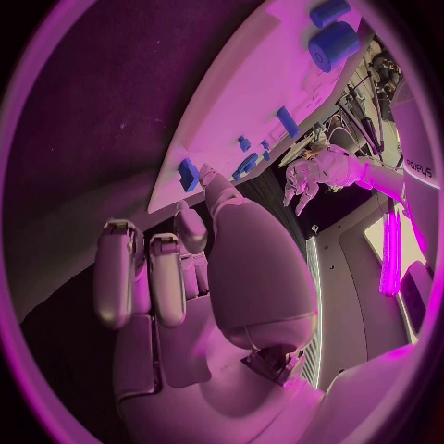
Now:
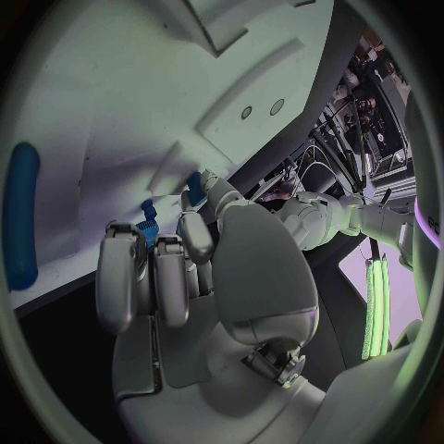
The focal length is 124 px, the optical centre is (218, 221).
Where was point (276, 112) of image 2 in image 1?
[317, 101]
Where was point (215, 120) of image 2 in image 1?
[300, 109]
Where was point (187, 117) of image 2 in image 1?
[293, 107]
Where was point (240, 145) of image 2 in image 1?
[301, 117]
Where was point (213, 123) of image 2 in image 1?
[299, 110]
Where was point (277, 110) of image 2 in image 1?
[318, 101]
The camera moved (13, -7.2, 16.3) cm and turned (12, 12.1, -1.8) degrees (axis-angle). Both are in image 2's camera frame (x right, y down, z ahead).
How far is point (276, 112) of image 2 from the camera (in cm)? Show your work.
Same point in image 1: (317, 101)
Lens distortion: too large to triangulate
Estimated depth ≈ 12.2 cm
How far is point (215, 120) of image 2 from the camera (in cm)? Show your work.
Same point in image 1: (300, 109)
Lens distortion: too large to triangulate
Estimated depth ≈ 8.7 cm
